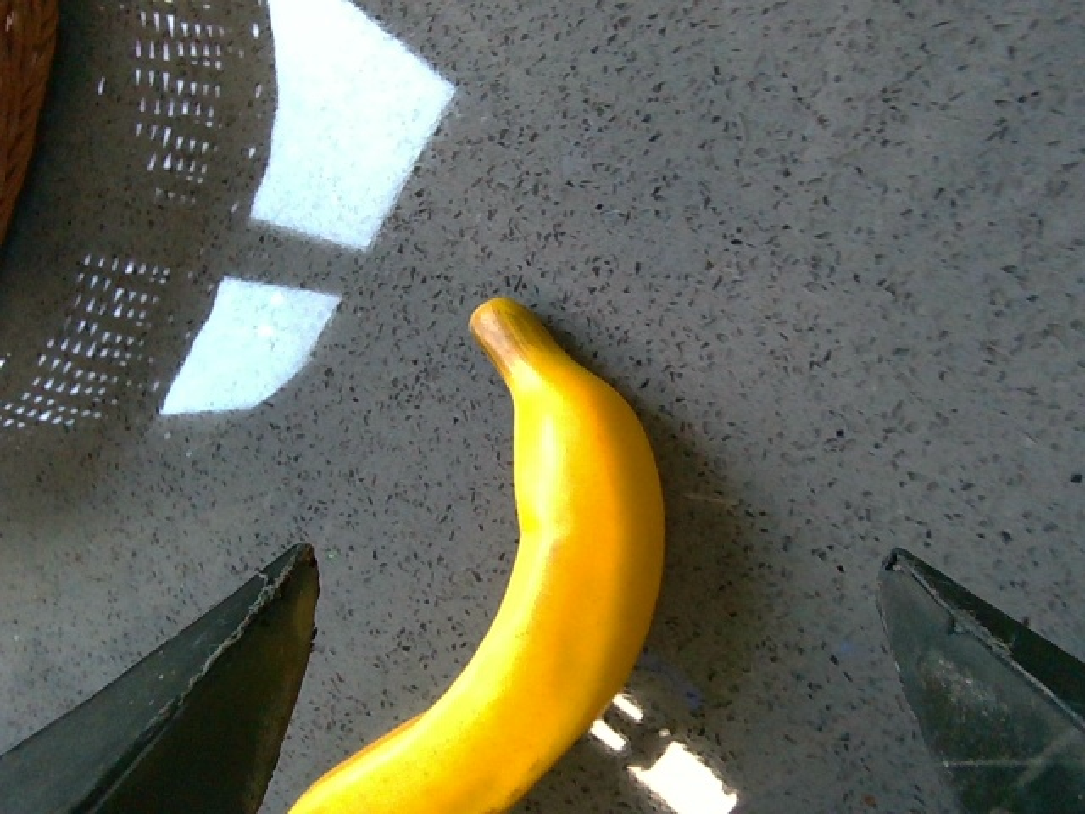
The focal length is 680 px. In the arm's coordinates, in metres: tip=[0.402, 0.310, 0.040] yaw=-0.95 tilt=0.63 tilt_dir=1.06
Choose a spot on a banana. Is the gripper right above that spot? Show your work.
Banana: pixel (560, 648)
Going straight down, the gripper lands at: (650, 521)
Offset right in the image ~ -0.019 m
Offset up in the image ~ -0.030 m
Image right, in the arm's axes = (cos(yaw), sin(yaw)) = (cos(-0.95), sin(-0.95)) = (0.582, -0.813)
Image up, in the arm's axes = (-sin(yaw), cos(yaw)) = (0.813, 0.582)
Move = offset right * image right + offset up * image up = -0.019 * (0.582, -0.813) + (-0.030) * (0.813, 0.582) = (-0.035, -0.002) m
Target = tip + move = (0.402, 0.310) + (-0.035, -0.002) = (0.367, 0.308) m
Length of the move = sqrt((-0.035)**2 + (-0.002)**2) = 0.035 m
Lined up (within 0.02 m)? 0.035 >= 0.02, so no
